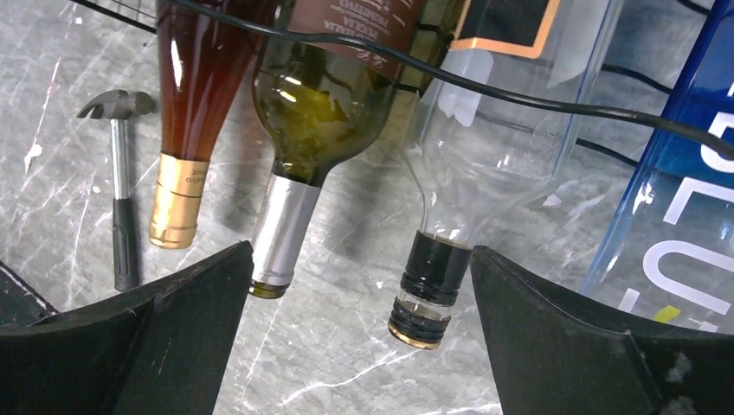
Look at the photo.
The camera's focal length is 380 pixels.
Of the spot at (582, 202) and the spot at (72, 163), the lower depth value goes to the spot at (582, 202).
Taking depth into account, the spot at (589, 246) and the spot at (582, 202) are 2.6 cm apart.
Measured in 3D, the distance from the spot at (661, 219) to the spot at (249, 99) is 25.5 cm.
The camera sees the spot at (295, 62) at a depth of 17.6 cm.
